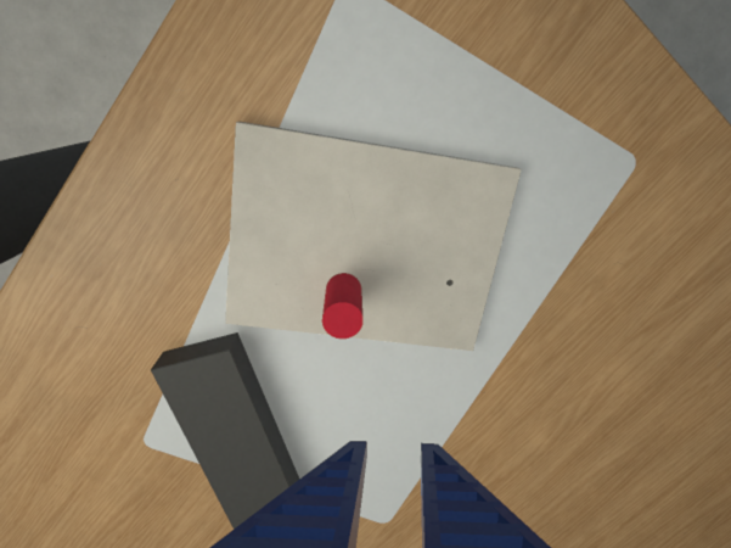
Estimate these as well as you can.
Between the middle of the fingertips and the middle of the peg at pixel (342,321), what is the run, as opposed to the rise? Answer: 5.9 centimetres
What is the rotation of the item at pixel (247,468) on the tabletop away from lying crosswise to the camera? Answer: 75°
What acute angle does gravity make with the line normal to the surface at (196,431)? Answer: 0°
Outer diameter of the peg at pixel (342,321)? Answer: 2.9 centimetres
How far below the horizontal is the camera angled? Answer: 68°
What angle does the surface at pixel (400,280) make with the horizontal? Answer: 0°
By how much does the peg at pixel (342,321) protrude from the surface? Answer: 5.5 centimetres
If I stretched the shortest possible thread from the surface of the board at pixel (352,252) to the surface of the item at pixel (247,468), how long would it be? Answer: 1.2 centimetres
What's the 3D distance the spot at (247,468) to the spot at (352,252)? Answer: 21.7 centimetres
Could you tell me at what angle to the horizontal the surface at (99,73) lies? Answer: 0°
